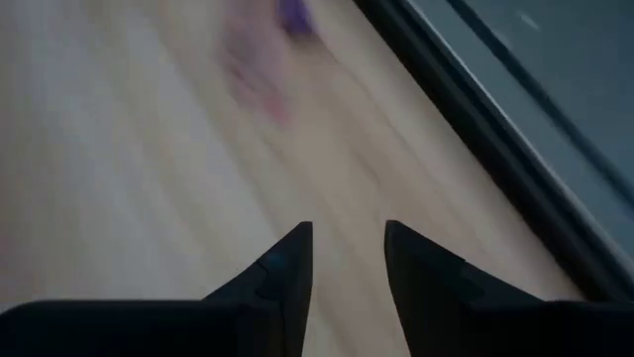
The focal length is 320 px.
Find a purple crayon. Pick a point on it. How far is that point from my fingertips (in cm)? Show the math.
Where the fingertips would meet: at (351, 234), depth ≈ 10.9 cm
Purple crayon: at (295, 20), depth ≈ 22.5 cm
Forward = object depth − fingertip depth = 22.5 − 10.9 = 11.6 cm
Right of the fingertips ≈ -2.8 cm
Down from the fingertips ≈ -13.1 cm
Distance = √(forward² + right² + down²) = √(11.6² + (-2.8)² + (-13.1)²) = 17.7 cm
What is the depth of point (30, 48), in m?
0.20
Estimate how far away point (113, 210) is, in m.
0.18
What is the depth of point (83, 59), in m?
0.20
